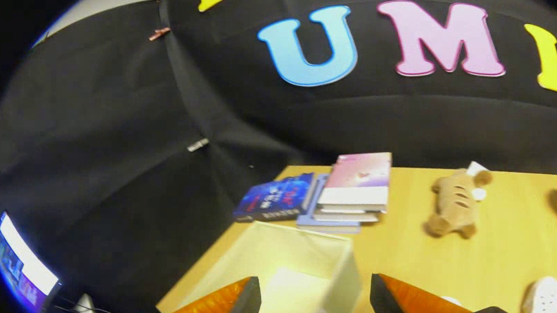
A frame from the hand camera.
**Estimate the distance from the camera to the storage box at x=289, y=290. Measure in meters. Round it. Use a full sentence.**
The camera is separated from the storage box at x=289, y=290 by 0.37 metres.

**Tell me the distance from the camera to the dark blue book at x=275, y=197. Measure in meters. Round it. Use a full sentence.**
The z-distance from the camera to the dark blue book at x=275, y=197 is 0.67 metres.

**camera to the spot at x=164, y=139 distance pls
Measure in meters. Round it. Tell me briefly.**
The spot at x=164, y=139 is at a depth of 0.99 metres.

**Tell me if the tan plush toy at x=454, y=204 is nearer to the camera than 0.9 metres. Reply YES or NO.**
YES

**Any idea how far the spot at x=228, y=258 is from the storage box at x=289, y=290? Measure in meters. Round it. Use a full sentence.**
The spot at x=228, y=258 and the storage box at x=289, y=290 sit about 0.15 metres from each other.

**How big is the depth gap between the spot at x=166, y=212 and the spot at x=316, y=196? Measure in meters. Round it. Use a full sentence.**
The additional distance from the camera to the spot at x=166, y=212, beyond the spot at x=316, y=196, is 0.35 metres.

